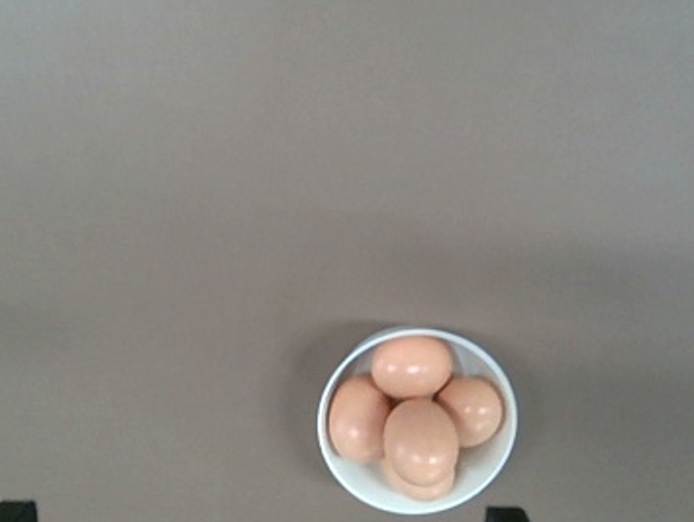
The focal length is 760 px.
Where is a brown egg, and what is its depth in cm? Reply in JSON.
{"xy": [412, 365], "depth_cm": 44.6}
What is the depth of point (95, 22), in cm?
46.0
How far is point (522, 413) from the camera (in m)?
0.506
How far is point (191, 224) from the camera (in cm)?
48.3
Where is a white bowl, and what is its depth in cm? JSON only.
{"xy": [481, 464], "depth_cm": 47.3}
